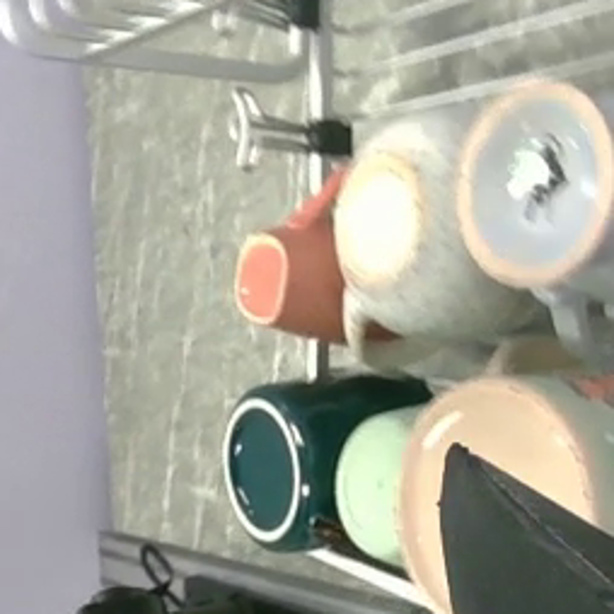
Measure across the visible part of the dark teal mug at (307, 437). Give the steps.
Real span ≈ 9.2 cm
Endpoints: (247, 532), (348, 376)
Span in the image = √((348 − 247)² + (532 − 376)²) = 186 px
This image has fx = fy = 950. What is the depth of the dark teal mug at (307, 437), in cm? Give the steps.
Depth = focal length × real span / span in the image = 950 × 9.2 / 186 = 47.0 cm
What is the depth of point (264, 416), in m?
0.457
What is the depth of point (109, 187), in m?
0.930
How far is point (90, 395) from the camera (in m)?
0.976
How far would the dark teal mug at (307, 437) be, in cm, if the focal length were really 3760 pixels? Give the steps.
Depth = focal length × real span / span in the image = 3760 × 9.2 / 186 = 186.0 cm
